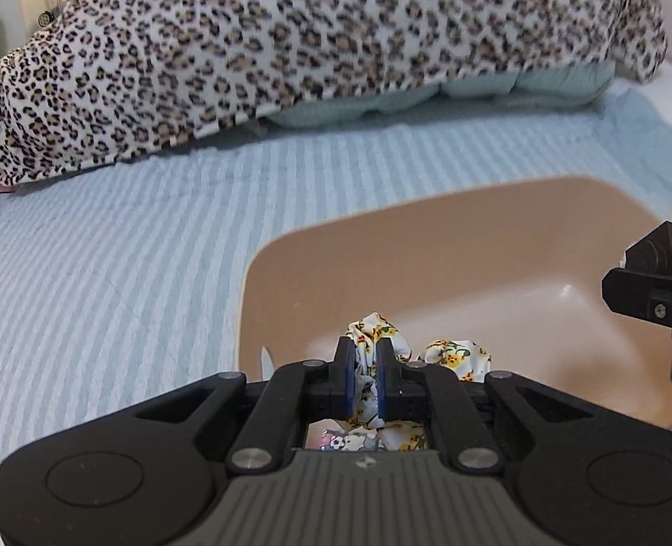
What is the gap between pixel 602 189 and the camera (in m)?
0.25

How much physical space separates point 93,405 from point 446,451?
1.047ft

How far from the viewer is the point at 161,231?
0.43 m

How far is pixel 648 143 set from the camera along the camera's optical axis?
0.46 m

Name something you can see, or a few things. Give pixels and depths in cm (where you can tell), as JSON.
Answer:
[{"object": "tan plastic basin", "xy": [468, 236], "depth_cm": 28.0}, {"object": "leopard-print blanket", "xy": [313, 34], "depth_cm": 45.6}, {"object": "white floral cloth", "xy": [373, 329]}]

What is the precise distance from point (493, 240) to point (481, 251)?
1.3 cm

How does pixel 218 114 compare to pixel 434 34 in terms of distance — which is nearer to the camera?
pixel 434 34

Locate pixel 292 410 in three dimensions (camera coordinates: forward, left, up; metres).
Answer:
(0.079, 0.010, -0.030)

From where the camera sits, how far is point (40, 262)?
15.98 inches

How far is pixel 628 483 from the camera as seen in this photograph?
4.3 centimetres

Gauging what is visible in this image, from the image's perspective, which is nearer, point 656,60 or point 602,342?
point 602,342

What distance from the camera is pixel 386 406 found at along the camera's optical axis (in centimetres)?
9.2

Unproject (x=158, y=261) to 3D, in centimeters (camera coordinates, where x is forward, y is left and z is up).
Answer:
(39.0, 19.3, 1.1)

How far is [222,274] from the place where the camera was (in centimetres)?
36.9

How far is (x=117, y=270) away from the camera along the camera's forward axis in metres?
0.38

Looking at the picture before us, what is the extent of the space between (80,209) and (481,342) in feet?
1.85

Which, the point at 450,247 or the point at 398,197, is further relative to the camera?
the point at 398,197

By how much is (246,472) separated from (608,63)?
82.8cm
